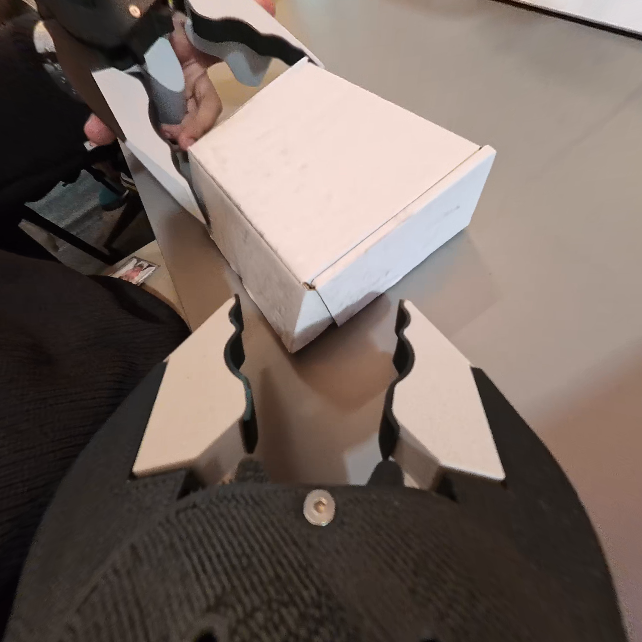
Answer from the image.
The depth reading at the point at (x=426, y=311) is 6.2 inches.
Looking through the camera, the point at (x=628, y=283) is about 5.4 inches away.
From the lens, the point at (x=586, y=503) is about 4.4 inches away.
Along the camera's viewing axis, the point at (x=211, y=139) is 6.9 inches out.
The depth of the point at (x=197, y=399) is 3.0 inches.
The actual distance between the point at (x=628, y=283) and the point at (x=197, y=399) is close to 8.1 inches.
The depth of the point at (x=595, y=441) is 4.6 inches.
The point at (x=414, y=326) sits 4.2 inches from the camera.
